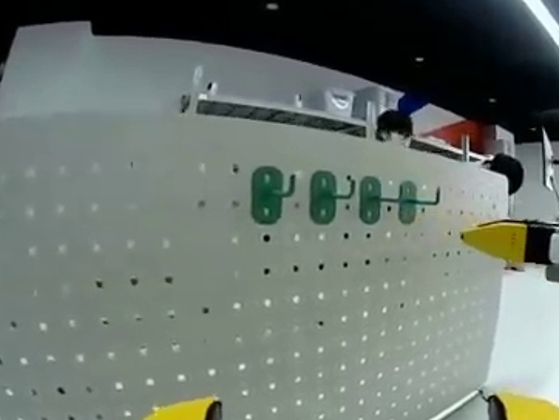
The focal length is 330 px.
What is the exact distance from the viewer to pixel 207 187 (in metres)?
0.234

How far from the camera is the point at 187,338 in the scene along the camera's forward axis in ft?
0.742

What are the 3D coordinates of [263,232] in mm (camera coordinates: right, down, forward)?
(-13, 17, 252)

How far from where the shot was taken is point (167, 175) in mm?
221

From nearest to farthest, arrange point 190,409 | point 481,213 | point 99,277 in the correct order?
point 190,409 < point 99,277 < point 481,213

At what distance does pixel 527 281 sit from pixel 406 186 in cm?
133.0

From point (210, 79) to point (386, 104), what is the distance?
65.62 inches

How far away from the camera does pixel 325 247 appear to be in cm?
27.6

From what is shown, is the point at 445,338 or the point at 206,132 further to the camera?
the point at 445,338

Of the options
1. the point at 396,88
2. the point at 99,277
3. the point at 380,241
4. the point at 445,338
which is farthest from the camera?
the point at 396,88

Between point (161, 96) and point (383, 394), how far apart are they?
2.746 meters

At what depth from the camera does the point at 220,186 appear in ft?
0.779

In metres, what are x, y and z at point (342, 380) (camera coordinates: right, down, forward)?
(0.056, 0.168, 0.287)

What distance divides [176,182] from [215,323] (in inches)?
4.20

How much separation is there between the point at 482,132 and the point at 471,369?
4.749m

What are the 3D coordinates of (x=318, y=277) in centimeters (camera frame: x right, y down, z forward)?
(3.3, 5.7, 27.4)

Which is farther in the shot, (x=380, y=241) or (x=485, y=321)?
(x=485, y=321)

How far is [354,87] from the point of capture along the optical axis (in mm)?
3319

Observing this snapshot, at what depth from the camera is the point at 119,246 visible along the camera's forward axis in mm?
207

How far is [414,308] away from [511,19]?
312.2cm

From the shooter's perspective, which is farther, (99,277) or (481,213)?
(481,213)

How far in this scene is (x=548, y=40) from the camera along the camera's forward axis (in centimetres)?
208.0

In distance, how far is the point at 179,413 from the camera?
9.1 cm
